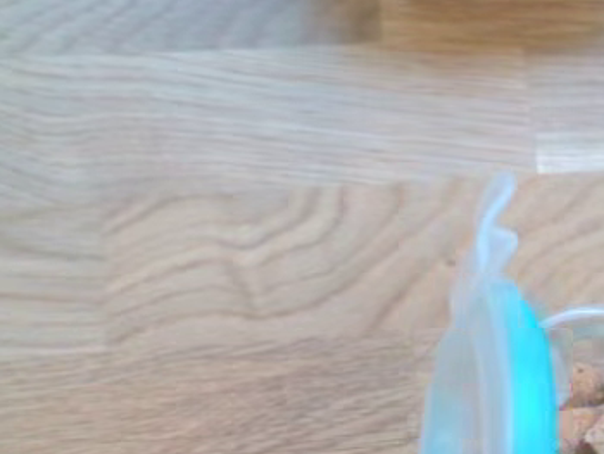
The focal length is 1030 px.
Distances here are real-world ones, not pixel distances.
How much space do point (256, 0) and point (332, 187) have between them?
7.2 cm

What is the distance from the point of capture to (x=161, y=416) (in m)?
0.336

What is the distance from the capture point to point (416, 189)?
1.176 feet

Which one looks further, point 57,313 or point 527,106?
point 527,106

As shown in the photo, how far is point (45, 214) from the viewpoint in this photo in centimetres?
34.6

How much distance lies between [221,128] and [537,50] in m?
0.117

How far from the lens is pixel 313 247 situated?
0.351m

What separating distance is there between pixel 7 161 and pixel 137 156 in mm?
43

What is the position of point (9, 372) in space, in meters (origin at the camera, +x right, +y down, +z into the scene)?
(-0.094, 0.047, 0.335)

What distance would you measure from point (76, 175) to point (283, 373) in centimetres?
9.6

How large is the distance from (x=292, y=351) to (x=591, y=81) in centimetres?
14.4

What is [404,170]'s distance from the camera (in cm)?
35.9

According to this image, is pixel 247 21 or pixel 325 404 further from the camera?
pixel 247 21

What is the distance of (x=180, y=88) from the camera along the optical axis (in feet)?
1.176

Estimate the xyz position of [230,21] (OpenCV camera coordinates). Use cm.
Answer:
(-2.5, -7.2, 36.5)

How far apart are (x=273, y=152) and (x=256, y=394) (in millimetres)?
83

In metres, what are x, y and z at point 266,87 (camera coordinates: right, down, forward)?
(-0.012, -0.049, 0.361)

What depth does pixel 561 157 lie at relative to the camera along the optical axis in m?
0.365

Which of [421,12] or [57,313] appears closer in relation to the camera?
[57,313]

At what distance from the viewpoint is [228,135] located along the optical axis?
14.03 inches

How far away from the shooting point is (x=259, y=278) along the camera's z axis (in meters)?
0.348
